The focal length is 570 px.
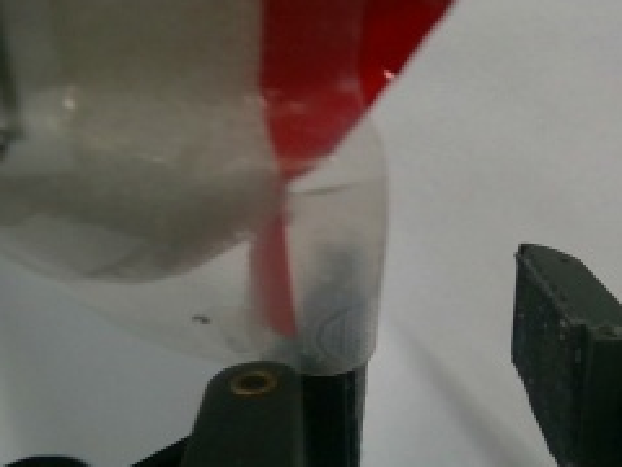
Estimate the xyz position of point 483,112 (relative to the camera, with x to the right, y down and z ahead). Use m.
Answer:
(0.063, -0.044, 0.201)

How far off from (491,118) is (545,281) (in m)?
0.128

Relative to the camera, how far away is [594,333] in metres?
0.067

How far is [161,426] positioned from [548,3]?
226 mm

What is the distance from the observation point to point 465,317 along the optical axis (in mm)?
147

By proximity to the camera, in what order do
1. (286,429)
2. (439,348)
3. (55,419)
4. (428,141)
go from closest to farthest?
(286,429), (439,348), (55,419), (428,141)

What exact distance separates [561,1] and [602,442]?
0.738 ft

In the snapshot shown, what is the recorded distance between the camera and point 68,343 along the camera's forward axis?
18.2cm

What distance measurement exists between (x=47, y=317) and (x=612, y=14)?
241mm

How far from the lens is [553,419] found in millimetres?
78

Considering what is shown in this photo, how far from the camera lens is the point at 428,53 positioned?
23.5 cm

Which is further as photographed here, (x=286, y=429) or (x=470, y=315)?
(x=470, y=315)

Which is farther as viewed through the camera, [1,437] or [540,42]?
[540,42]

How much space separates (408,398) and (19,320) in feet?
0.430

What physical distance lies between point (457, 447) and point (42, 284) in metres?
0.149

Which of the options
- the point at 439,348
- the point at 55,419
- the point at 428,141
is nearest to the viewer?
the point at 439,348

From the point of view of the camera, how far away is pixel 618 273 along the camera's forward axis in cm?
14.2

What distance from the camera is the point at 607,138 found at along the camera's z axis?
0.577ft

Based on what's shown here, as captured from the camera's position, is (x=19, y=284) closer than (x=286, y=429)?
No

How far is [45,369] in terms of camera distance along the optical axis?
178 millimetres

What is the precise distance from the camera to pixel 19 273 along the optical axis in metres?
0.211

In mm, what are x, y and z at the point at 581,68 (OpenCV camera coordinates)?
(102, -63, 204)

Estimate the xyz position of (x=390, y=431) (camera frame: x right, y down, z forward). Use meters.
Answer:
(0.019, 0.048, 0.132)
